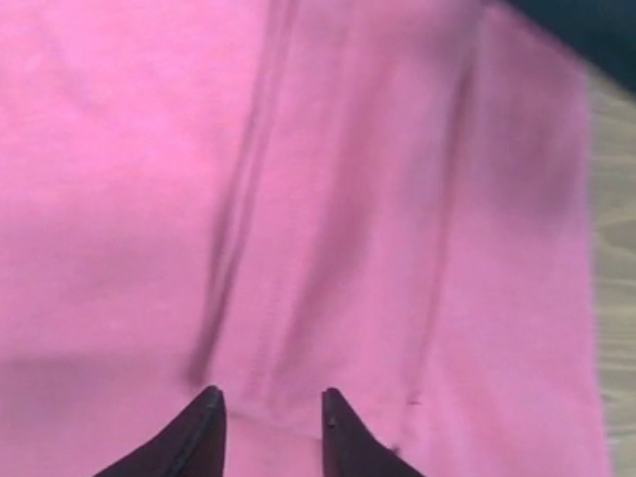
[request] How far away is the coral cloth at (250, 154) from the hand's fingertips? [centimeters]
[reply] 10.1
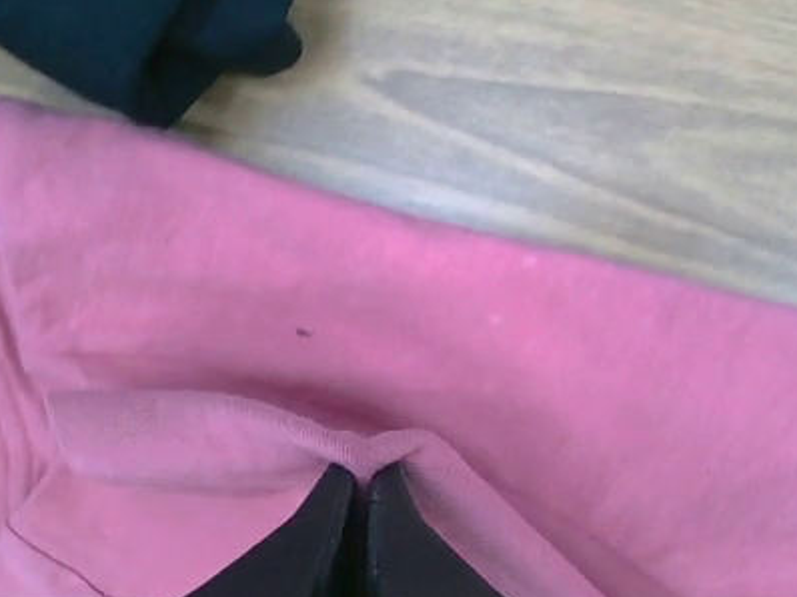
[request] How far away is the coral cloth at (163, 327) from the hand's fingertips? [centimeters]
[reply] 10.7
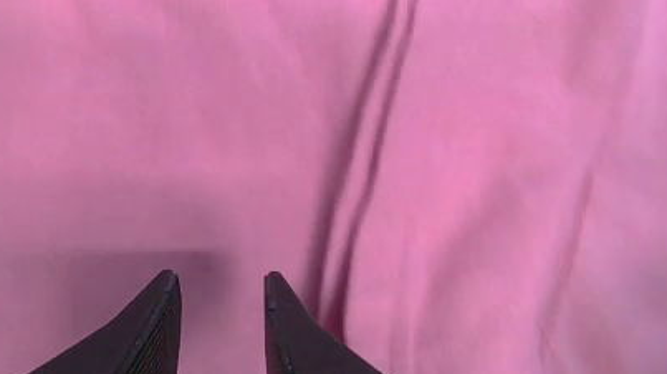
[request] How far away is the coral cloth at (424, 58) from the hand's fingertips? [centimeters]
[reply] 8.7
